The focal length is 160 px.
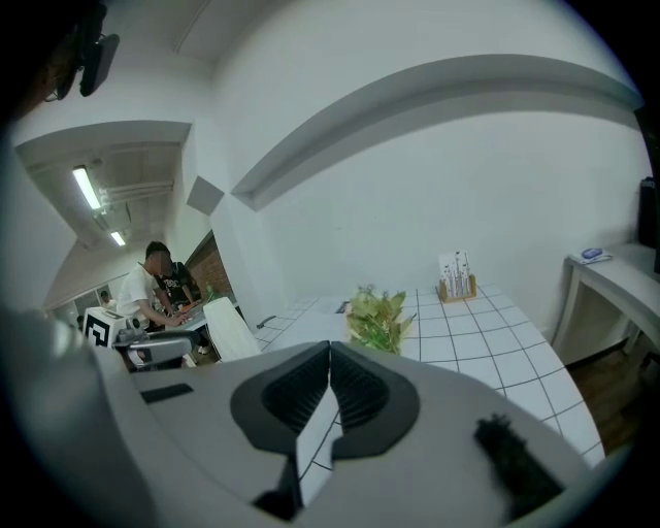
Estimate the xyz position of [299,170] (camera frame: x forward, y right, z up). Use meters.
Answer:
(0.728, -0.169, 0.483)

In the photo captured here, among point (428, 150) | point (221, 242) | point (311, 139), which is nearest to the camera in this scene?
point (428, 150)

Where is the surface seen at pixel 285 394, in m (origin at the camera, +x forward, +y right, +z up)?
(0.062, -0.024, -0.065)

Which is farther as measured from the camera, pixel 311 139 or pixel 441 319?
pixel 311 139

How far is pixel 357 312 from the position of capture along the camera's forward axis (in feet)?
1.025

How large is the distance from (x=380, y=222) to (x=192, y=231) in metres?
2.199

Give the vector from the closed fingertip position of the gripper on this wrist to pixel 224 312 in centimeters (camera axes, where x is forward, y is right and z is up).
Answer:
(12.1, -17.7, -3.1)

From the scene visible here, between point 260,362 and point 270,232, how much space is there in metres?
0.993

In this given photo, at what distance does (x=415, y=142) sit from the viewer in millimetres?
453

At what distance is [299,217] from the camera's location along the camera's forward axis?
815 mm

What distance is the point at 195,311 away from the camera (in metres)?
1.096

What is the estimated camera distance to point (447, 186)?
0.452m

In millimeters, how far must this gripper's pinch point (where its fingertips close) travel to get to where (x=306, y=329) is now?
412

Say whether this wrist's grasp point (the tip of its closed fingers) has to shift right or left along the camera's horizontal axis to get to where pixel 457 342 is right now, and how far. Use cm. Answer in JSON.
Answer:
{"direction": "right", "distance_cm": 26.1}

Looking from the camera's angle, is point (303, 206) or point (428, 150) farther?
point (303, 206)

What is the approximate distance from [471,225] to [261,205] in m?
1.123

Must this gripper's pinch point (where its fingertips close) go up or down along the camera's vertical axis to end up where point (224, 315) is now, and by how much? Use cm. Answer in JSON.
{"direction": "down", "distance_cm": 3.4}

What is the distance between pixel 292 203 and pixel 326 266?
0.395 metres

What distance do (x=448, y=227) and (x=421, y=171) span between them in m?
0.230

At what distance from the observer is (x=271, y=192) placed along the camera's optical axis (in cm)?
86.5

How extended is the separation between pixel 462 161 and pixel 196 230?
2300mm

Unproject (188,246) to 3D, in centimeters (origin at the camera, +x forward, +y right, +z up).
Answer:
(184.1, -216.9, 25.1)

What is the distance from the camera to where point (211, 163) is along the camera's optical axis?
735 millimetres

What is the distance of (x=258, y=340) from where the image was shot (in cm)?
46.7

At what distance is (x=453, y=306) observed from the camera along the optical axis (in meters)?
0.357

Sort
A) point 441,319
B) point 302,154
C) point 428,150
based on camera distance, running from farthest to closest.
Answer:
point 302,154, point 428,150, point 441,319

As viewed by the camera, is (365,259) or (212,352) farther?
(212,352)
